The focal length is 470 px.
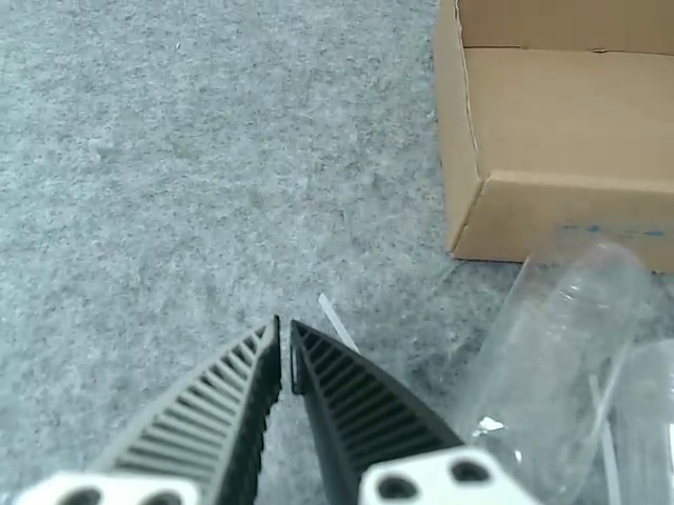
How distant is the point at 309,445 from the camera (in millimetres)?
162

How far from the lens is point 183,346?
18.0cm

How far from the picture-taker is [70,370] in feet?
0.583

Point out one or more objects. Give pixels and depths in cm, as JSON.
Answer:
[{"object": "cardboard box", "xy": [569, 217], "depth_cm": 16.6}]

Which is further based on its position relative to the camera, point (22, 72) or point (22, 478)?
point (22, 72)

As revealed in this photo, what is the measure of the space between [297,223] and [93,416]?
10.5cm

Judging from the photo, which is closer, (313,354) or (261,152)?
(313,354)

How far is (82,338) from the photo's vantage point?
184 mm

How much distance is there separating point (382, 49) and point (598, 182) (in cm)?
14.9

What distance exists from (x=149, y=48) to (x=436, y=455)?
265mm

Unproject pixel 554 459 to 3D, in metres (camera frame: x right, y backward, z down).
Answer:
(0.070, -0.152, 0.065)

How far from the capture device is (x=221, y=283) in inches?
7.57

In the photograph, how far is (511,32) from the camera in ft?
0.832

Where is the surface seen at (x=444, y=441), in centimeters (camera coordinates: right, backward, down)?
(1.9, -8.5, 3.3)

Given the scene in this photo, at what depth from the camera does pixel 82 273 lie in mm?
197

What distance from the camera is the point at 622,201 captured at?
6.13 inches

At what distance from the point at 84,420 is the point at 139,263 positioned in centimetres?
6.3
